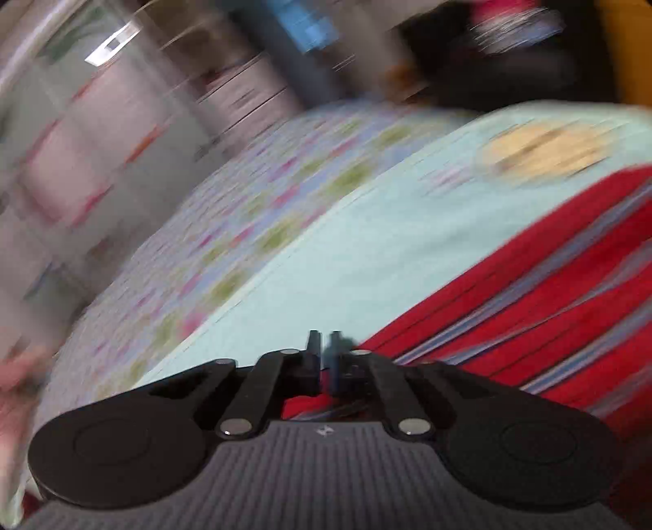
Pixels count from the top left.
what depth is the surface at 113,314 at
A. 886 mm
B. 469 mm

B

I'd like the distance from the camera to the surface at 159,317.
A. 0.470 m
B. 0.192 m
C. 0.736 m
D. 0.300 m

D

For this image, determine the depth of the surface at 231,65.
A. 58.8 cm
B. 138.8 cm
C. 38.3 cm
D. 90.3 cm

B

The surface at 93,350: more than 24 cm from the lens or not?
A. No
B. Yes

B

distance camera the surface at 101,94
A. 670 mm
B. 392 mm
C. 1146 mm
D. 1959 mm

C

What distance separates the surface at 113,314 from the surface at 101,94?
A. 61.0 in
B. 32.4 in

A

